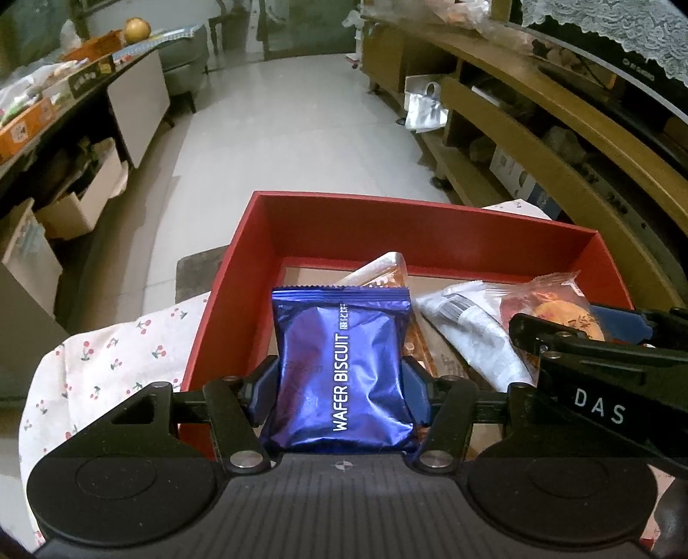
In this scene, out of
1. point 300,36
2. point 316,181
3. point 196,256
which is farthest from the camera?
point 300,36

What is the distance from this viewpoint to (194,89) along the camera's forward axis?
1139mm

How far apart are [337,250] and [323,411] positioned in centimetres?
15.2

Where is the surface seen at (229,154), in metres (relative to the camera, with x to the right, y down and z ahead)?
(-0.361, -0.439, 0.941)

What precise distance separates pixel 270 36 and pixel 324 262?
249.2cm

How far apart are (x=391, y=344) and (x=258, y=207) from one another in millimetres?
136

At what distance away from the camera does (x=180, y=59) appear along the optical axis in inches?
37.94

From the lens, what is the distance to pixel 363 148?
37.09 inches

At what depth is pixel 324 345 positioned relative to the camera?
0.481 feet

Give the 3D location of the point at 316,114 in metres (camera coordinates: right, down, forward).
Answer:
(-0.092, -0.682, 1.123)

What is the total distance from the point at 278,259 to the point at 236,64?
7.749ft

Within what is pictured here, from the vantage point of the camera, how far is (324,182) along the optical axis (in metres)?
0.832

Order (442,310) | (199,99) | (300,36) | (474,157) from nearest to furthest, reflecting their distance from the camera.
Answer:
(442,310), (474,157), (199,99), (300,36)

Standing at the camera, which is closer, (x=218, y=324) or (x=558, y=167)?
(x=218, y=324)

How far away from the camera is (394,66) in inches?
35.94

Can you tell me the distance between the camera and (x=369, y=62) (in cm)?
111.9

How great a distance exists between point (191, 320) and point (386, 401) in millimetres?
170

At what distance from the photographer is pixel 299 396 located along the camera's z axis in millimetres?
133

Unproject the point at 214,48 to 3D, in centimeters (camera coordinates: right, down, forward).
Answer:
(-118.3, -226.3, 222.1)

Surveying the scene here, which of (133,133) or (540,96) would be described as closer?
(540,96)

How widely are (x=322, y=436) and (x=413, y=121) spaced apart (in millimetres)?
841

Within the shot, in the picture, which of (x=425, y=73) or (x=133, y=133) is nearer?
(x=133, y=133)

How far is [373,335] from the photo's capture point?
14.9 cm
